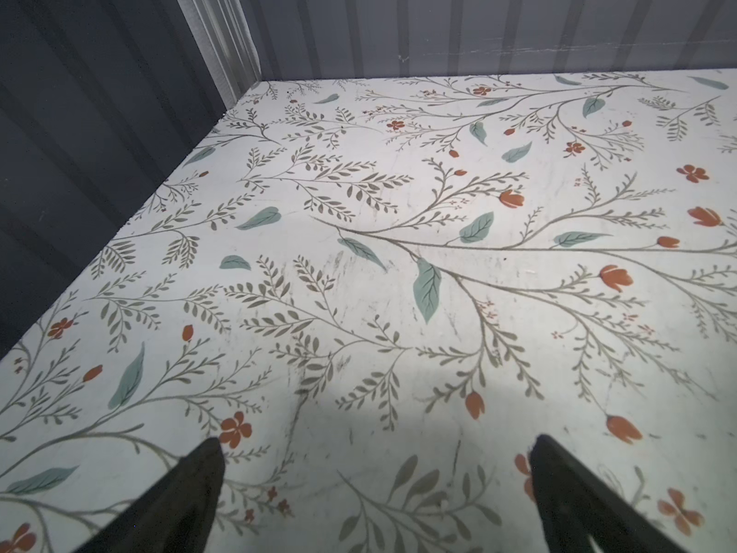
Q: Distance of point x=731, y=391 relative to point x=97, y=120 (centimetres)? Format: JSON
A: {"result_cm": 44.0}
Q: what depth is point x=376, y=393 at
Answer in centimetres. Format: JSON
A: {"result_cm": 14.4}
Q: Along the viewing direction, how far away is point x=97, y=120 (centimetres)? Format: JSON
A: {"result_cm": 27.0}
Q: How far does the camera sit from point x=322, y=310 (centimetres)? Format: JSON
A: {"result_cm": 17.4}
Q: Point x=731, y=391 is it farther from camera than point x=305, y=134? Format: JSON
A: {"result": false}
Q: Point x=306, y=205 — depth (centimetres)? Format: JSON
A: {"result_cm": 23.0}
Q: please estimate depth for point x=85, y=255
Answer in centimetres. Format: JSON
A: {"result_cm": 27.0}
